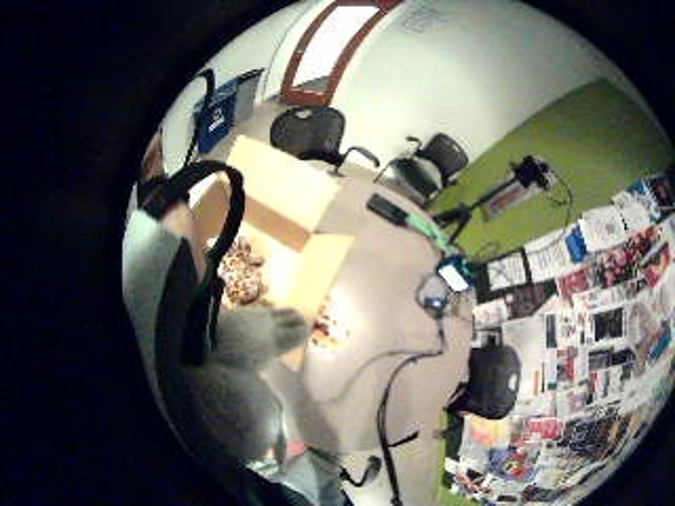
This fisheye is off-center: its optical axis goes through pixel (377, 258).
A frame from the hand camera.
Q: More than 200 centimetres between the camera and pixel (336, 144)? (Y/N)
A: N
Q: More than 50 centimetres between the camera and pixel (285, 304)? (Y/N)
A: N
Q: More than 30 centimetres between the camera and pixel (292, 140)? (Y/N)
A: Y
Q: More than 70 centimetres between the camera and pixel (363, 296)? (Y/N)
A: N
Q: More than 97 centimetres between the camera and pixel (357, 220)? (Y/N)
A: N
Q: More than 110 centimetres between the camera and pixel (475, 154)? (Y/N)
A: Y
